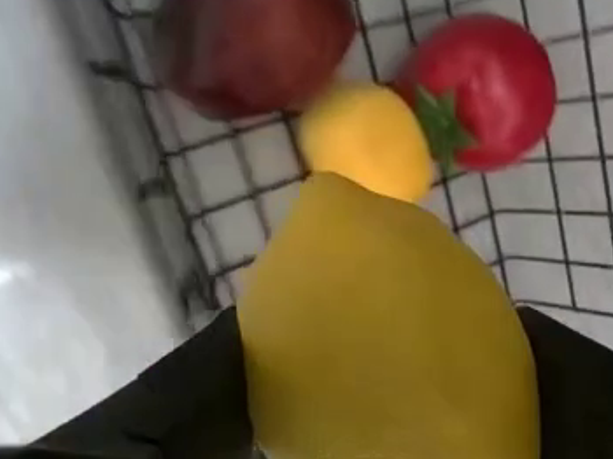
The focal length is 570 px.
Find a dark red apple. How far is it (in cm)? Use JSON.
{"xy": [254, 18], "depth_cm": 19.5}
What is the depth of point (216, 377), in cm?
7.6
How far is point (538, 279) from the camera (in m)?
0.348
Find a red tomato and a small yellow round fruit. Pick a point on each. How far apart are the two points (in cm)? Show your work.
Red tomato: at (486, 88), depth ≈ 24.7 cm
Small yellow round fruit: at (368, 139), depth ≈ 24.0 cm
Offset in the image plane ≈ 5.7 cm
Depth offset = 24.7 − 24.0 = 0.7 cm
Straight-line distance = √(offset in the image plane² + depth offset²) = √(5.7² + 0.7²) = 5.7 cm
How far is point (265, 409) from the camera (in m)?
0.088
